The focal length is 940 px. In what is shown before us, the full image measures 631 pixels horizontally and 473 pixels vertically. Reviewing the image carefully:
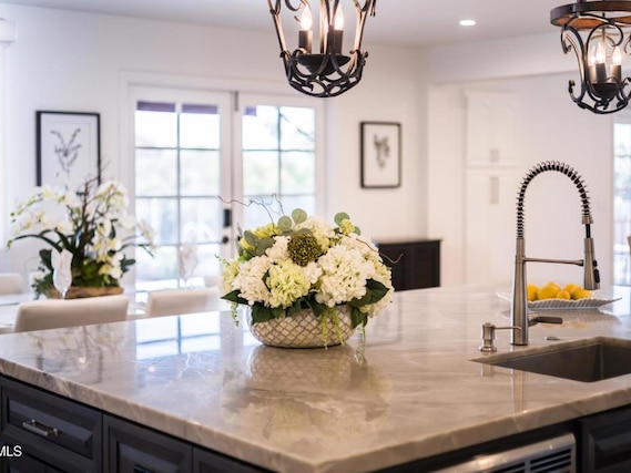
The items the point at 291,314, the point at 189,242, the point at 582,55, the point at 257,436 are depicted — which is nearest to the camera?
the point at 257,436

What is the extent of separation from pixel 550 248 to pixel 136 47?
4.40 meters

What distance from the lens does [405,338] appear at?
8.74ft

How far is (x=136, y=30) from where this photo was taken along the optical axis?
21.3 feet

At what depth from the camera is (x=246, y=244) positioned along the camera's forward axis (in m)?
2.47

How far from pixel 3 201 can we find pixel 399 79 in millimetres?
3496

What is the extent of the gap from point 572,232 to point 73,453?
7152 mm

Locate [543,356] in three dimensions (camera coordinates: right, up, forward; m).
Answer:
(0.62, -0.32, 2.55)

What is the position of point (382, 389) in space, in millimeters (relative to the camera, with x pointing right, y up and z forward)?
(142, -326, 2014)

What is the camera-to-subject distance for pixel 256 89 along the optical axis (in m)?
7.10

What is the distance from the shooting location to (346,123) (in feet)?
25.0

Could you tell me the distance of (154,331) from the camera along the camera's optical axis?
2.82 metres

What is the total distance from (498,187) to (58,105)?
4069mm

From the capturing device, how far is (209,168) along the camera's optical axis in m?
6.95

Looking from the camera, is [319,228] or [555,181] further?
[555,181]

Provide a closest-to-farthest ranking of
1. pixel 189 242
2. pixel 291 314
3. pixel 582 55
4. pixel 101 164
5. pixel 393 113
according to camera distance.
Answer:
pixel 291 314 < pixel 582 55 < pixel 189 242 < pixel 101 164 < pixel 393 113

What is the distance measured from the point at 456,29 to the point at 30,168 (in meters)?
3.20

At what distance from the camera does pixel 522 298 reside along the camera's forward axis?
8.40ft

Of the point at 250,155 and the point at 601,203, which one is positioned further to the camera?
the point at 601,203

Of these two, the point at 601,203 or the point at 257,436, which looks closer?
the point at 257,436

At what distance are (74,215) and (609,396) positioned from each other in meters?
3.25

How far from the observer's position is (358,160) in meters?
7.75

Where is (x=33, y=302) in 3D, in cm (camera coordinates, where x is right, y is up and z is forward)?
(-112, -26, 377)
